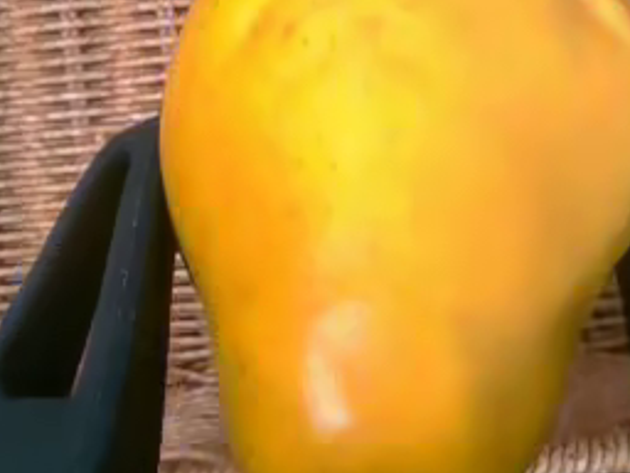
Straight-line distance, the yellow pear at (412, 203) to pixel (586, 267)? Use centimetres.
2.6 centimetres
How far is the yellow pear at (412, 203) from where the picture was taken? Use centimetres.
8.5 centimetres
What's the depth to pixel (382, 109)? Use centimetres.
8.5 centimetres
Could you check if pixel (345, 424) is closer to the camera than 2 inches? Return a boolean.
false
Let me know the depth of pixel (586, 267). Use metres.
0.096 metres
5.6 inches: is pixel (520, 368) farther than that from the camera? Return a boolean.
false
